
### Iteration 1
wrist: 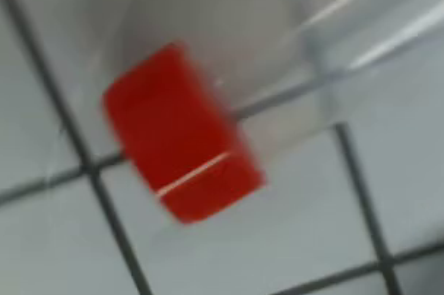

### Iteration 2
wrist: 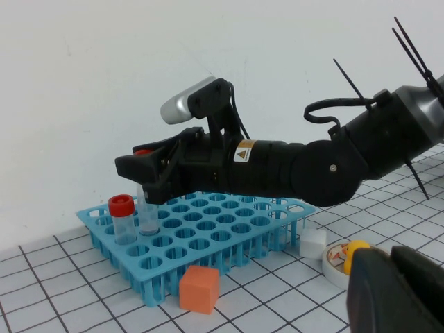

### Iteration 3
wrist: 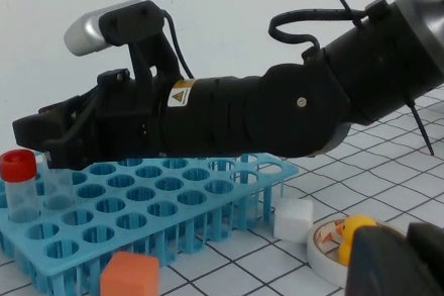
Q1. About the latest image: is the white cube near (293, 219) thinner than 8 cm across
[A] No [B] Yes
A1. B

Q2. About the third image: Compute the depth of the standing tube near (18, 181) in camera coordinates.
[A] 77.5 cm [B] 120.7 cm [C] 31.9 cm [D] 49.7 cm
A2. D

